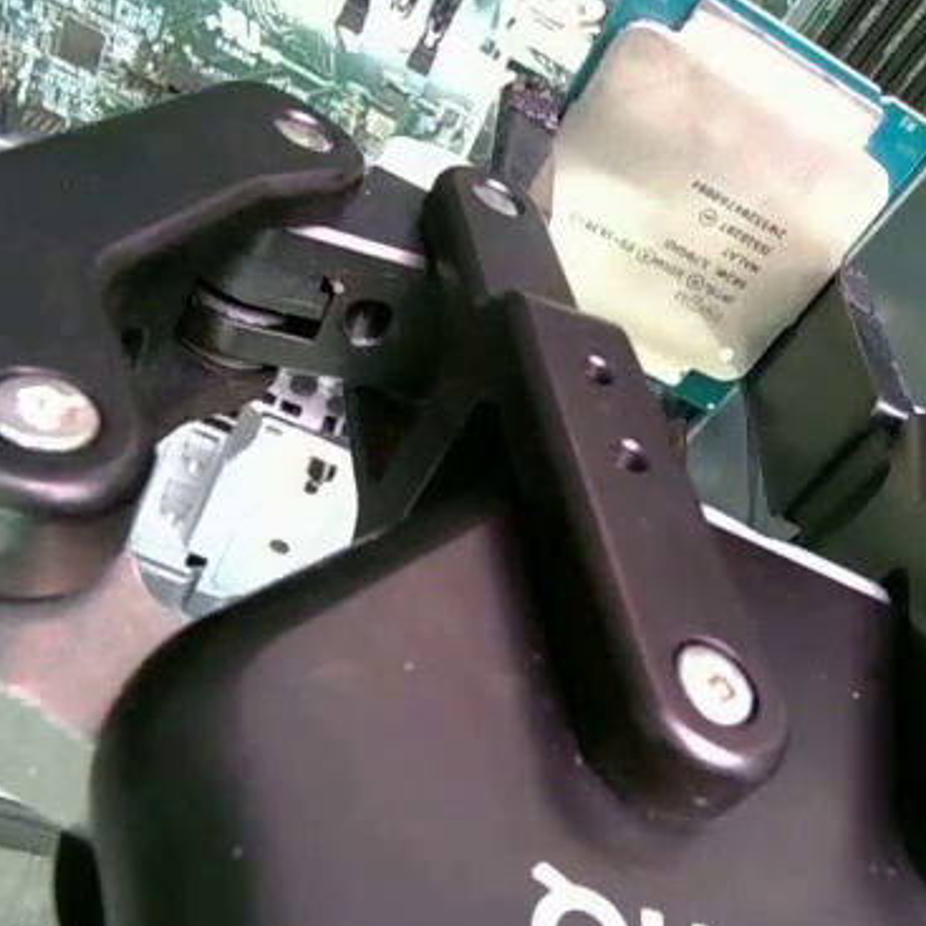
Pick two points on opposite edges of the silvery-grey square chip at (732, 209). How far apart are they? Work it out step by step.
True size ≈ 4.1 cm
Edges: (569, 98), (829, 275)
Apparent size = √((829 - 569)² + (275 - 98)²) = 315 px
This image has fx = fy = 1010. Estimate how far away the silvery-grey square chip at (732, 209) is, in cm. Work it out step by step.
Distance from the camera = focal length · true size / apparent size = 1010 · 4.1 / 315 = 13.1 cm
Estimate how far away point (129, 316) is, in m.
0.077
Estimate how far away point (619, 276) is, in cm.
13.3
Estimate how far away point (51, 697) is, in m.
0.060
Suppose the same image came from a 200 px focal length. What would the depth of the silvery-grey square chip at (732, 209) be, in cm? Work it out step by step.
Distance from the camera = focal length · true size / apparent size = 200 · 4.1 / 315 = 2.6 cm
